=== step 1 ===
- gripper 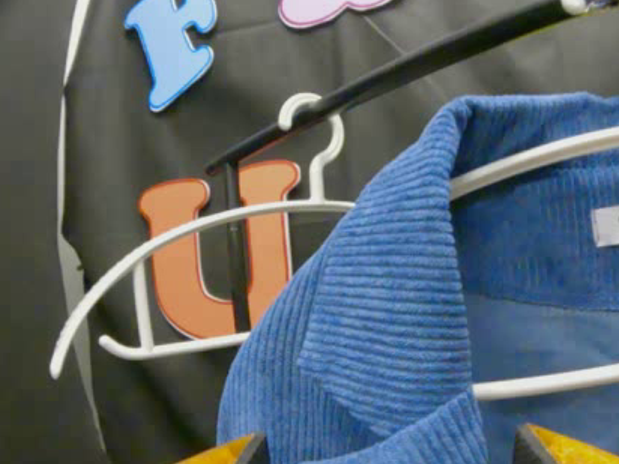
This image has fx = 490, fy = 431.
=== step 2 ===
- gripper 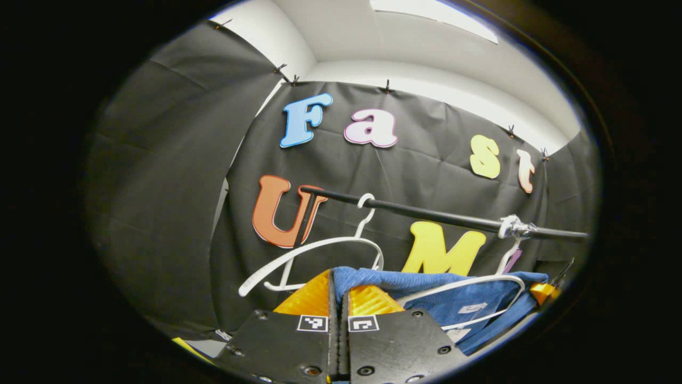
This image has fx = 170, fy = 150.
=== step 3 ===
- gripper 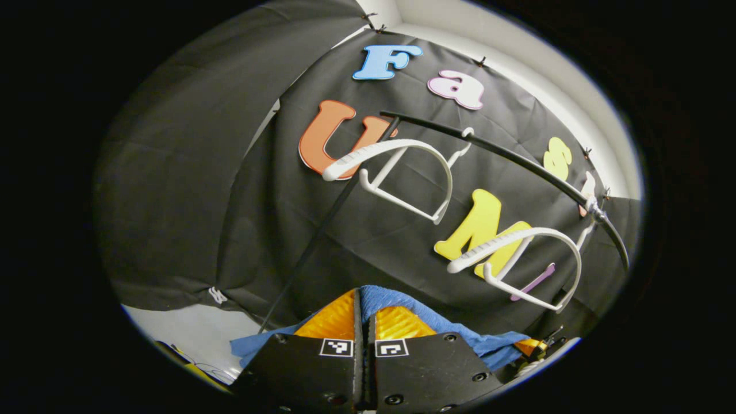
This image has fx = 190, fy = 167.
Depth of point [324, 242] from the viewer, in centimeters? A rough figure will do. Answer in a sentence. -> Its depth is about 61 centimeters.
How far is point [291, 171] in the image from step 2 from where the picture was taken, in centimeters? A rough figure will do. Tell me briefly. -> Roughly 66 centimeters.
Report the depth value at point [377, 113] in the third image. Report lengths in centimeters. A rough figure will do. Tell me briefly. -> Looks like 54 centimeters.
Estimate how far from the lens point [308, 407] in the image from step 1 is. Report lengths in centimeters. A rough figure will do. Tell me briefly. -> Maybe 14 centimeters.
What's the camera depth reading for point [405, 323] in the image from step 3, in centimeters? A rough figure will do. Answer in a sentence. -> Point [405, 323] in the image from step 3 sits about 8 centimeters away.
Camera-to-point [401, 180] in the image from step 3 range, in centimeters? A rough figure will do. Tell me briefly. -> Around 54 centimeters.
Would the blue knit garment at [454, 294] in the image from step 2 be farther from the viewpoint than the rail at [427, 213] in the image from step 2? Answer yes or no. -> no
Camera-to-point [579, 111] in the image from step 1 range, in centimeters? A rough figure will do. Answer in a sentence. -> It's about 15 centimeters away.
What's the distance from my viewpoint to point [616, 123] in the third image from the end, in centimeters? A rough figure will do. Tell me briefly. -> Around 14 centimeters.
